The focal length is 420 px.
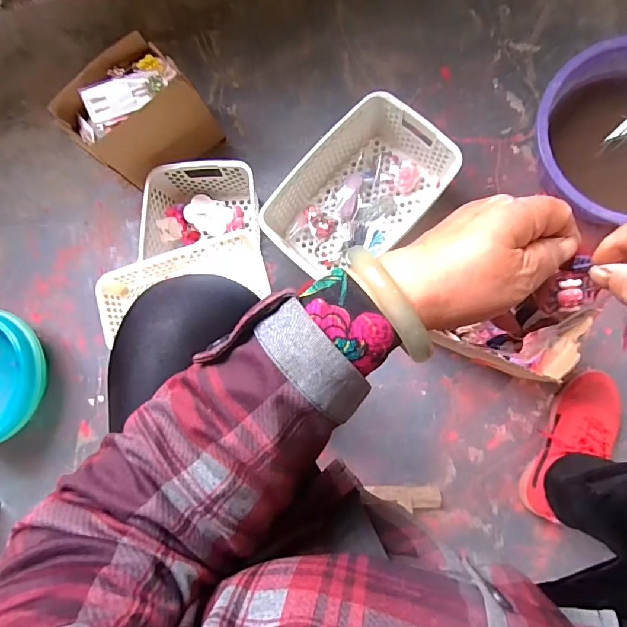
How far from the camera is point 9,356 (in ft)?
2.324

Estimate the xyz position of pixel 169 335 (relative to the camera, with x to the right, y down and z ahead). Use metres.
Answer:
(-0.097, 0.015, 0.283)

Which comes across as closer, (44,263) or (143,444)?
(143,444)

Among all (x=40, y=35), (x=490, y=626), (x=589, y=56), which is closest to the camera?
(x=490, y=626)

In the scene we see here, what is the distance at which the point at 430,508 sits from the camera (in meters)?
0.678

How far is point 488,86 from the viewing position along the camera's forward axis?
0.774m

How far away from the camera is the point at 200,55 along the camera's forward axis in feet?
2.760

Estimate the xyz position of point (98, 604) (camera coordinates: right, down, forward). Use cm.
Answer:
(-8.9, 12.1, 17.5)

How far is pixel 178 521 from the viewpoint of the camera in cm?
21.8

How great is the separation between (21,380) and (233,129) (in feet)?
1.937

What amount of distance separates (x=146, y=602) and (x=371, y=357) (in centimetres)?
15.1

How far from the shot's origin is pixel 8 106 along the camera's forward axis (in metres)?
0.894

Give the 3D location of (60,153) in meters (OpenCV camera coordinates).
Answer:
(-0.508, -0.321, 0.848)

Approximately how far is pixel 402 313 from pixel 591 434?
0.564 m

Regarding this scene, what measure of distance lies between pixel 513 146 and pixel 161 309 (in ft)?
2.333

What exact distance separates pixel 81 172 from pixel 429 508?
2.935 ft

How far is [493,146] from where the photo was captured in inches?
29.61

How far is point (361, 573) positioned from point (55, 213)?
89.9cm

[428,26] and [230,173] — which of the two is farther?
[428,26]

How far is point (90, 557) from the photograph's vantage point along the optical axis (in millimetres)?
196

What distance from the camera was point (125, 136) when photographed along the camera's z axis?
0.680m

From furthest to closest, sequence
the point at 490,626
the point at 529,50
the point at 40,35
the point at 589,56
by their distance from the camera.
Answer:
the point at 40,35, the point at 529,50, the point at 589,56, the point at 490,626

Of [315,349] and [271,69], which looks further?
[271,69]
